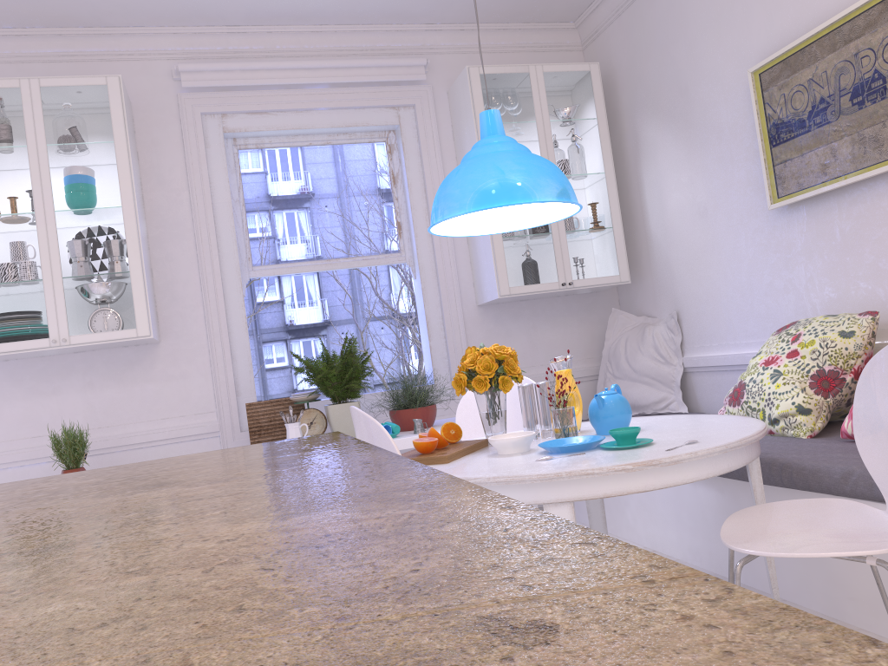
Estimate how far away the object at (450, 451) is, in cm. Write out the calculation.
Opposite edges: (403, 456), (488, 442)
Real size ≈ 27.8 cm
Apparent size = sqrt((488 - 403)^2 + (456 - 442)^2) = 86 px
Focal length ≈ 770 px
Depth = focal length * real size / apparent size = 770 * 27.8 / 86 = 248.9 cm
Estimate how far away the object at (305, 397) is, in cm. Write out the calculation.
Opposite edges: (289, 399), (321, 394)
Real size ≈ 16.3 cm
Apparent size = sqrt((321 - 289)^2 + (399 - 394)^2) = 32 px
Depth = focal length * real size / apparent size = 770 * 16.3 / 32 = 392.2 cm
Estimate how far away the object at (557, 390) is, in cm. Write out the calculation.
Opposite edges: (553, 358), (572, 435)
Real size ≈ 25.0 cm
Apparent size = sqrt((572 - 553)^2 + (435 - 358)^2) = 79 px
Depth = focal length * real size / apparent size = 770 * 25.0 / 79 = 243.7 cm
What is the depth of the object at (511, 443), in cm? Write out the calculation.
Opposite edges: (488, 441), (535, 434)
Real size ≈ 14.4 cm
Apparent size = sqrt((535 - 488)^2 + (441 - 434)^2) = 48 px
Depth = focal length * real size / apparent size = 770 * 14.4 / 48 = 231.0 cm
